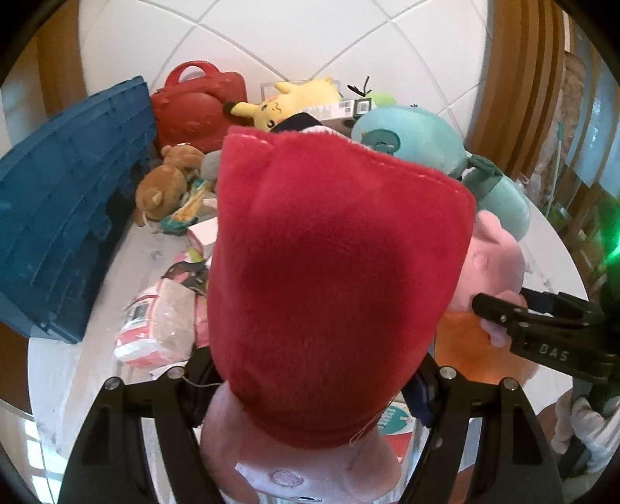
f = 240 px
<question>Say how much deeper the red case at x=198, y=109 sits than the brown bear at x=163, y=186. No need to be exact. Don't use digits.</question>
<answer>twelve centimetres</answer>
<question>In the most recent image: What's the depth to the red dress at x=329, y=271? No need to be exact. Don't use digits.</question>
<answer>six centimetres</answer>
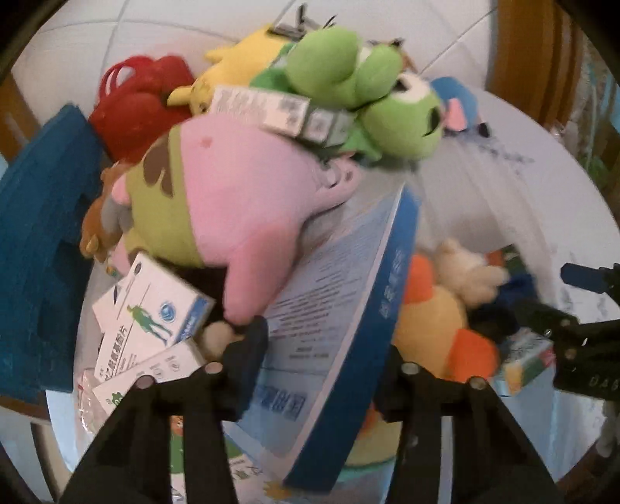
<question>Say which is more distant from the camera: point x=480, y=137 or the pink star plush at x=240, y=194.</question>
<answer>point x=480, y=137</answer>
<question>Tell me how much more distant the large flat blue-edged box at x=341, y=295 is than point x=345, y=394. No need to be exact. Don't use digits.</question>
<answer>four centimetres</answer>
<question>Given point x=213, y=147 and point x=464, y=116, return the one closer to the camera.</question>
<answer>point x=213, y=147</answer>
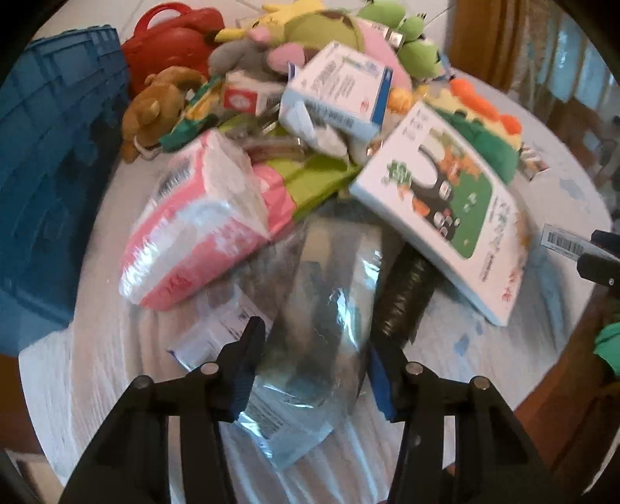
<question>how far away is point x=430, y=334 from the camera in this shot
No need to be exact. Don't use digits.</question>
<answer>fifteen centimetres</answer>
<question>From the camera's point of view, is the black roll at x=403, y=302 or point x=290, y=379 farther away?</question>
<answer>the black roll at x=403, y=302</answer>
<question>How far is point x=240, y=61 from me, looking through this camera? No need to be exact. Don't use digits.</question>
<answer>twenty-one centimetres</answer>
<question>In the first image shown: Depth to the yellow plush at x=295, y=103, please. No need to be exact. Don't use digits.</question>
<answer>forty-three centimetres</answer>
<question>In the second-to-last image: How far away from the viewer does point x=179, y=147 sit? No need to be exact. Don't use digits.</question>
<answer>fourteen centimetres</answer>
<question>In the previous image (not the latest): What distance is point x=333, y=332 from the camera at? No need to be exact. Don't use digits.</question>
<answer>nine centimetres</answer>
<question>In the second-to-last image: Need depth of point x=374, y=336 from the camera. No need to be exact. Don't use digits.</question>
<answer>eight centimetres</answer>
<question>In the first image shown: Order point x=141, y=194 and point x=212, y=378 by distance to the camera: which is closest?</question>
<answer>point x=212, y=378</answer>
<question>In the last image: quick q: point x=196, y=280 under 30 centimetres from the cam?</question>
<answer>yes</answer>
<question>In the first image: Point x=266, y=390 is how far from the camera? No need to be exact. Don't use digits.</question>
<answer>six centimetres</answer>
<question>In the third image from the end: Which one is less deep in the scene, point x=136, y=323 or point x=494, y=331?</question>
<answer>point x=494, y=331</answer>
